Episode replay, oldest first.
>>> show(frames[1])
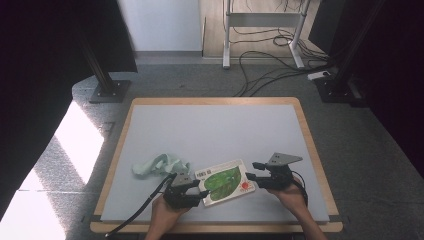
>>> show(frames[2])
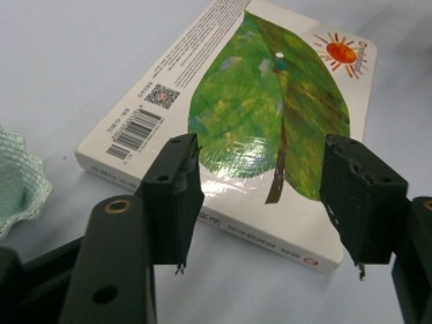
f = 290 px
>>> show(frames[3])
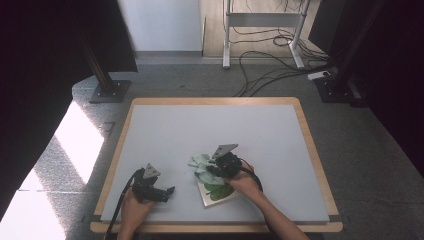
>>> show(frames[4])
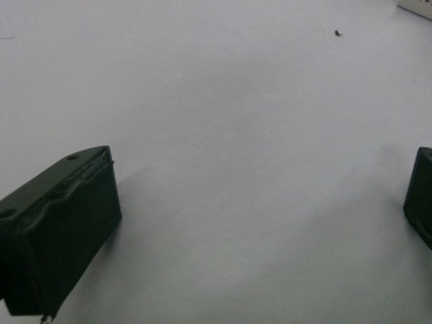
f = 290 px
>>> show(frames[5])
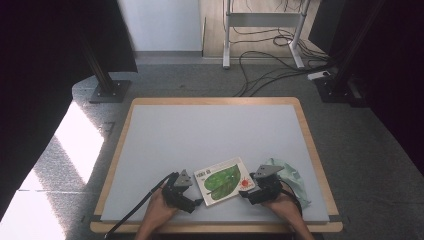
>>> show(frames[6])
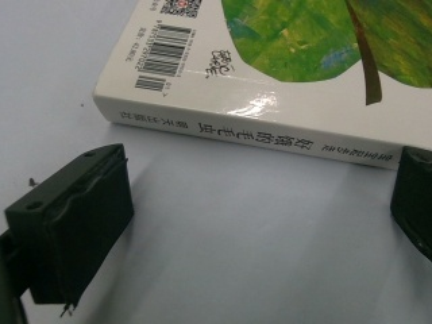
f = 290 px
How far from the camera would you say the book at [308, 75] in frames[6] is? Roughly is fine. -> 0.10 m
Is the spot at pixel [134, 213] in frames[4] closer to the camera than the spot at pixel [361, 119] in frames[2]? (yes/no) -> yes
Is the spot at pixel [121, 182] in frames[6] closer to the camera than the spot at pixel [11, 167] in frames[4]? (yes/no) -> yes
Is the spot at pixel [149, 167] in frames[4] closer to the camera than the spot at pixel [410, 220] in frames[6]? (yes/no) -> no
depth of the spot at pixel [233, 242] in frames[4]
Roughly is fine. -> 0.09 m
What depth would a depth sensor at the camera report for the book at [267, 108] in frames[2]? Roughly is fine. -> 0.17 m
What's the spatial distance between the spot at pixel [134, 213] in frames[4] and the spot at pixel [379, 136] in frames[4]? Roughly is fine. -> 0.09 m
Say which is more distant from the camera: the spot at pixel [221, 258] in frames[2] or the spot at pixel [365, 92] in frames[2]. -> the spot at pixel [365, 92] in frames[2]
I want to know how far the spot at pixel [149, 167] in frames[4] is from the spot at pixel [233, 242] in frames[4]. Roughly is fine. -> 0.04 m
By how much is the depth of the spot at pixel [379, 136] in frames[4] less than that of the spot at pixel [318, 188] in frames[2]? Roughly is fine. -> 0.04 m
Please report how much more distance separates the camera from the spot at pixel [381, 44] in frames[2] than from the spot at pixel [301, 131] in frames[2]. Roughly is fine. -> 0.07 m
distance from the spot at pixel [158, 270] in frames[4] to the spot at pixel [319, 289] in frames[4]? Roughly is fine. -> 0.05 m
